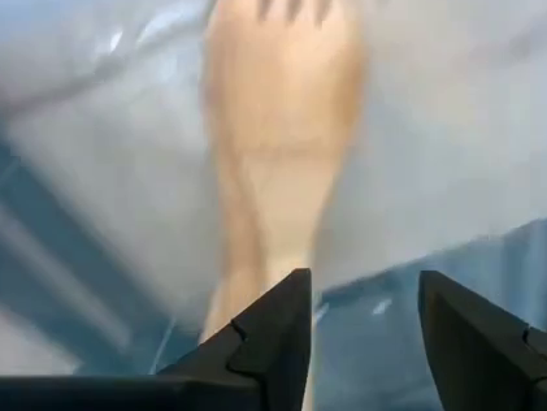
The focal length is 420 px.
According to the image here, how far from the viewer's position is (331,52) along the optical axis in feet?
0.636

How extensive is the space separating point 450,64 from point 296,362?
0.187m

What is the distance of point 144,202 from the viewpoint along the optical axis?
268 mm

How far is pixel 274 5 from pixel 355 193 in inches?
4.63

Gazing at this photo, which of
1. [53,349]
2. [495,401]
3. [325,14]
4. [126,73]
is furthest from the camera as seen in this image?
[53,349]

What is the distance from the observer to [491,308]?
0.246 ft

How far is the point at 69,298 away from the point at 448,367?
30.5cm

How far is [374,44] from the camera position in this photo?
207 millimetres

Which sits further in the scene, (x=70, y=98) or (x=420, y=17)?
(x=70, y=98)

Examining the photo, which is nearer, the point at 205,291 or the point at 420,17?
the point at 420,17

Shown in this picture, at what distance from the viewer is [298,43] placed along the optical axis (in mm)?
193

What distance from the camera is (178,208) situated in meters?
0.270

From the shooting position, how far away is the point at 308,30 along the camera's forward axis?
191 millimetres

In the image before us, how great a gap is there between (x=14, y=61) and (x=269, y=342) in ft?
0.720

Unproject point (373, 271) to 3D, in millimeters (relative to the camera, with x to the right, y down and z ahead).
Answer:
(72, 47, 295)

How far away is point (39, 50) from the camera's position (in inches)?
8.61

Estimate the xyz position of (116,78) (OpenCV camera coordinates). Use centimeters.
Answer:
(-7.8, -6.4, 22.5)

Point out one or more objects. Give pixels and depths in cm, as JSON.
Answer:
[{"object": "wooden forked turner", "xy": [279, 122], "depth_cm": 20.8}]
